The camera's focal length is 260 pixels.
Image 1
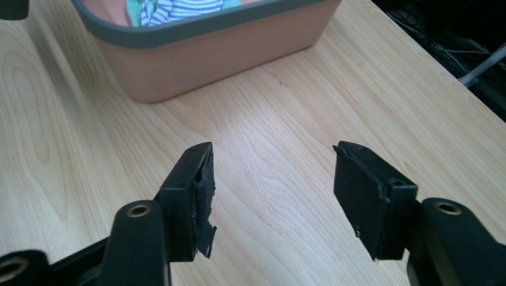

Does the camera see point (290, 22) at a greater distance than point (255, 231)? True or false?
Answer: True.
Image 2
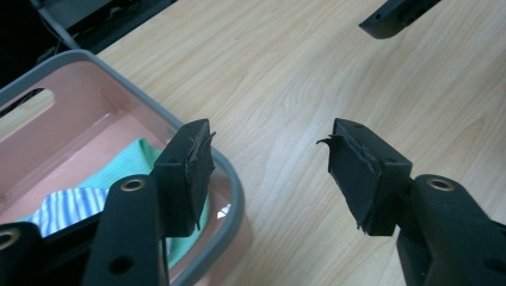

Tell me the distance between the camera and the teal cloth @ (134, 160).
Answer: Approximately 23 cm.
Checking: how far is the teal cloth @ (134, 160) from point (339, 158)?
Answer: Approximately 20 cm.
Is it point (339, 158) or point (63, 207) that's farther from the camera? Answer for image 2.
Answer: Point (63, 207).
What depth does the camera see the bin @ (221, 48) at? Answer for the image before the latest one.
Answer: Approximately 22 cm.
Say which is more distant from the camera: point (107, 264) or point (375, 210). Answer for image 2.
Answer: Point (375, 210).
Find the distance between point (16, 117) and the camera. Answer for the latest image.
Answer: Approximately 28 cm.
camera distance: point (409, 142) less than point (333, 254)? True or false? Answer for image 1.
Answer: False.
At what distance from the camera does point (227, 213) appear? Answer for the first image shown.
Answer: Approximately 21 cm.
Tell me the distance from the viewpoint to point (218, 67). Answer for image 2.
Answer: Approximately 34 cm.
